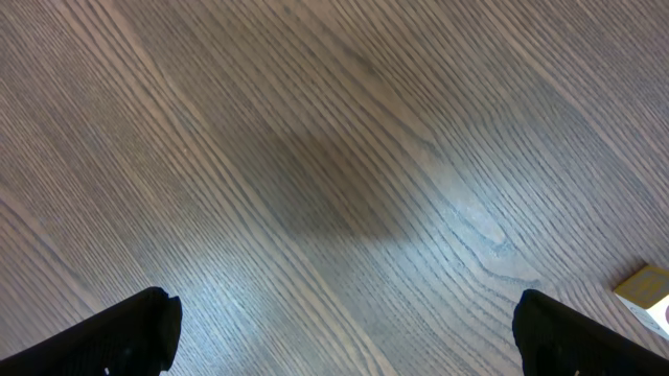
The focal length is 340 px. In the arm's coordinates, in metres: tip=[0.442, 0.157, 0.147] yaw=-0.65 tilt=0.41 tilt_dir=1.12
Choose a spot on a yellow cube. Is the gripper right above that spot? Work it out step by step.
Yellow cube: pixel (642, 292)
Spot straight below the gripper: (352, 222)
Error right in the picture ≈ 0.183 m
Error up in the picture ≈ -0.037 m
Picture right, in the arm's axes = (cos(yaw), sin(yaw)) = (cos(-0.65), sin(-0.65)) = (0.796, -0.605)
Picture up, in the arm's axes = (-sin(yaw), cos(yaw)) = (0.605, 0.796)
Move = error right × picture right + error up × picture up = 0.183 × (0.796, -0.605) + (-0.037) × (0.605, 0.796) = (0.123, -0.140) m
New position = tip + move = (0.442, 0.157) + (0.123, -0.140) = (0.565, 0.017) m
Distance to move = √(0.123² + (-0.140)²) = 0.186 m
Lined up (within 0.02 m)? 0.186 ≥ 0.02, so no
